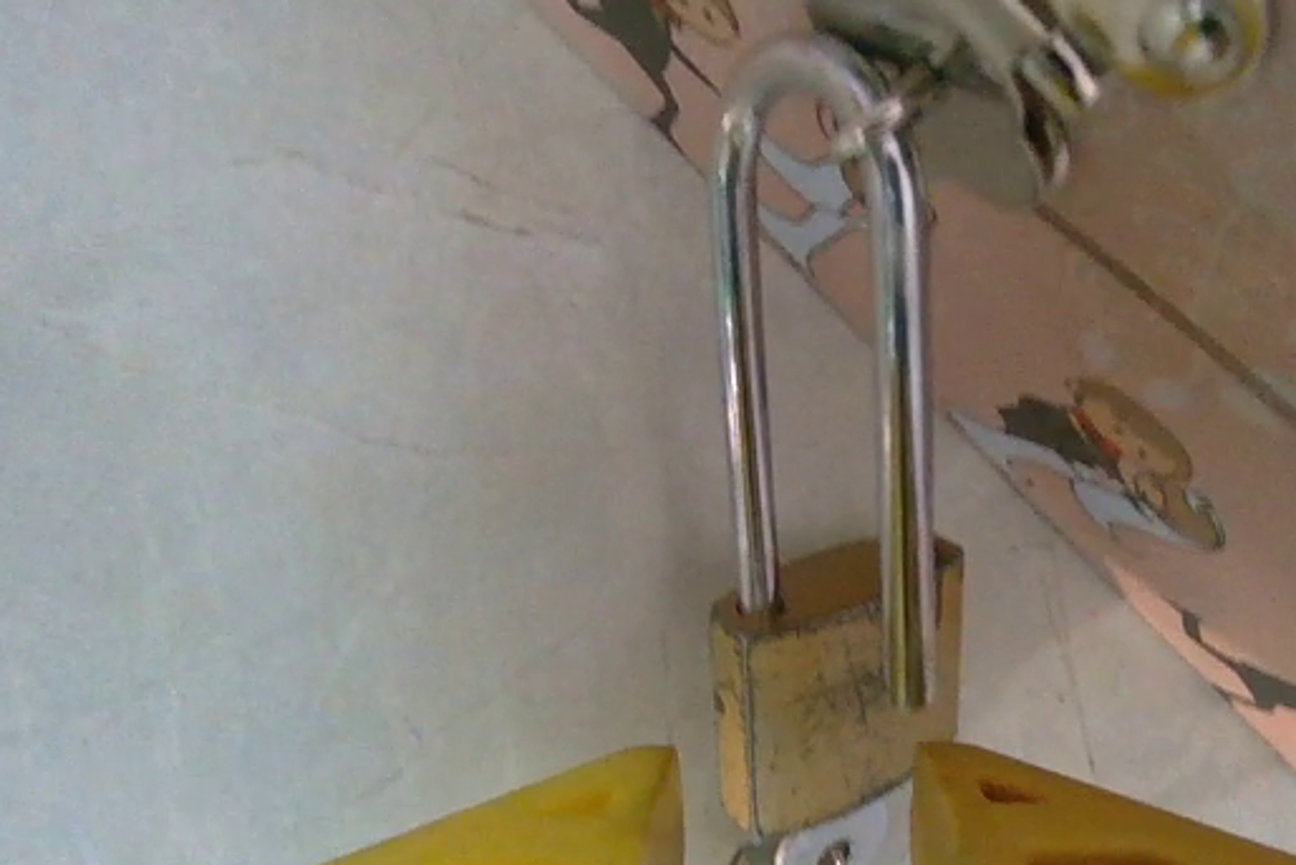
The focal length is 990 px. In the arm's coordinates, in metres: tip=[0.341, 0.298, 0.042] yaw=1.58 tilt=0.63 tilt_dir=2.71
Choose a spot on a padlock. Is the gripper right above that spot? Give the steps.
Padlock: pixel (838, 639)
Spot straight below the gripper: (768, 777)
Gap right in the image ≈ 0.006 m
Gap up in the image ≈ 0.014 m
Image right, in the arm's axes = (cos(yaw), sin(yaw)) = (cos(1.58), sin(1.58)) = (-0.009, 1.000)
Image up, in the arm's axes = (-sin(yaw), cos(yaw)) = (-1.000, -0.009)
Move = gap right · image right + gap up · image up = 0.006 · (-0.009, 1.000) + 0.014 · (-1.000, -0.009) = (-0.014, 0.006) m
Target = tip + move = (0.341, 0.298) + (-0.014, 0.006) = (0.327, 0.304) m
Length of the move = √((-0.014)² + 0.006²) = 0.015 m
Lined up (within 0.02 m)? 0.015 < 0.02, so yes
